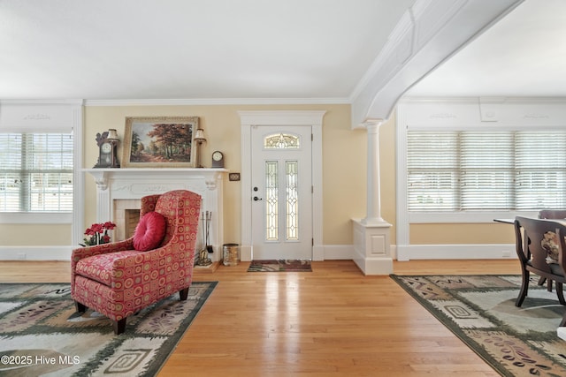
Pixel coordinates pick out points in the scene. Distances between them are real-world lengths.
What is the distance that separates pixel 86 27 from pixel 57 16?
0.65 ft

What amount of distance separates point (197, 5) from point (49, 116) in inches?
150

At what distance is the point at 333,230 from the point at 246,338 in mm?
2478

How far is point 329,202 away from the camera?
4.22 meters

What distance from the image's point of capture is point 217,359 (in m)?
1.83

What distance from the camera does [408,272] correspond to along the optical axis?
11.8 ft

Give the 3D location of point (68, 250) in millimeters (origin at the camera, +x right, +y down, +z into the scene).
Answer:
(-3455, 997, 4199)

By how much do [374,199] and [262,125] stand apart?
206 cm

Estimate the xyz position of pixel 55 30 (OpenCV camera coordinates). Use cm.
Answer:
(-206, -143, 236)

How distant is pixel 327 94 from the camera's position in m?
4.00

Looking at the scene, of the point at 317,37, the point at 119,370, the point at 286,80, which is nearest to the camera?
the point at 119,370

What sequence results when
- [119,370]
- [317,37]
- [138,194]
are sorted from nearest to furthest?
[119,370] → [317,37] → [138,194]

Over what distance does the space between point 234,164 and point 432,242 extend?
3.43 metres

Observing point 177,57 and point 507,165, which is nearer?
point 177,57

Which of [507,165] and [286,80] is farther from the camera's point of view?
[507,165]

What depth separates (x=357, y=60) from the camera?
292cm

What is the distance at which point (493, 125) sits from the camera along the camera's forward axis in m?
4.19

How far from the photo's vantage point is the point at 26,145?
4.24m

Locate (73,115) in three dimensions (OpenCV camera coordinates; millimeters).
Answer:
(-3373, -1184, 4203)

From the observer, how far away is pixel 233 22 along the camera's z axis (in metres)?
2.24

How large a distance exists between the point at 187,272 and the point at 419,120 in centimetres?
404

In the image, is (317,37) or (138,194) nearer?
(317,37)

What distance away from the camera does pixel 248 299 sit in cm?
276
